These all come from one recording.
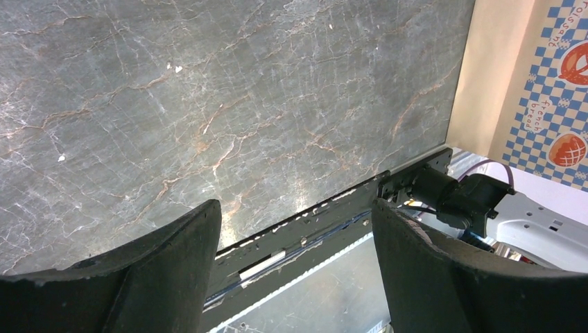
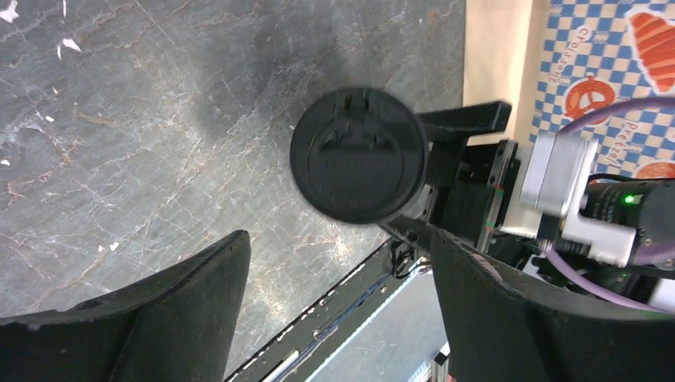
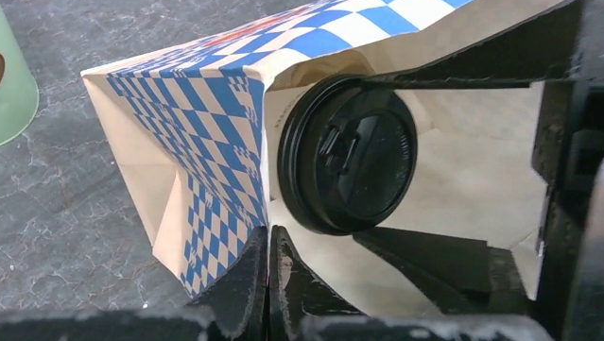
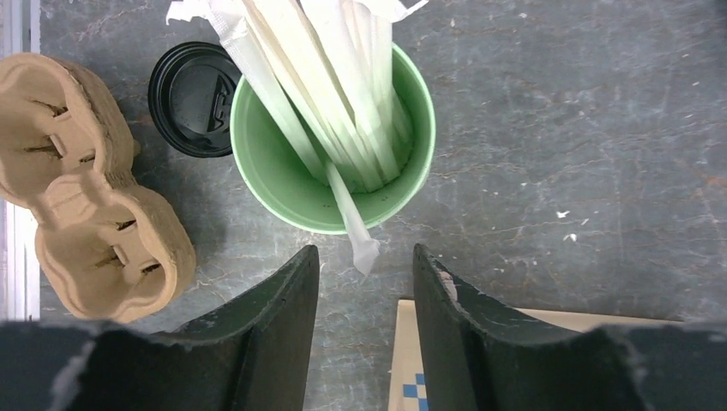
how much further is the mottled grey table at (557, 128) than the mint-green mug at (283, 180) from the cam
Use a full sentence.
The distance from the camera to the mottled grey table at (557, 128) minus the distance to the mint-green mug at (283, 180) comes out to 0.111 metres.
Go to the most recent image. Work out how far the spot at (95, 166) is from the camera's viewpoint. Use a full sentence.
The camera sees the spot at (95, 166) at a depth of 0.277 metres.
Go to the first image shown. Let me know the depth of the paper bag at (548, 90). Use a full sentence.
The z-distance from the camera to the paper bag at (548, 90) is 0.405 metres.
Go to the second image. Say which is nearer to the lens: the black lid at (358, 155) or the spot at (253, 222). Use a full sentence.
Looking at the black lid at (358, 155) and the spot at (253, 222), what sits nearer the lens is the black lid at (358, 155).
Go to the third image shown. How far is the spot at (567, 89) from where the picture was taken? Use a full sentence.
The z-distance from the camera to the spot at (567, 89) is 0.142 metres.
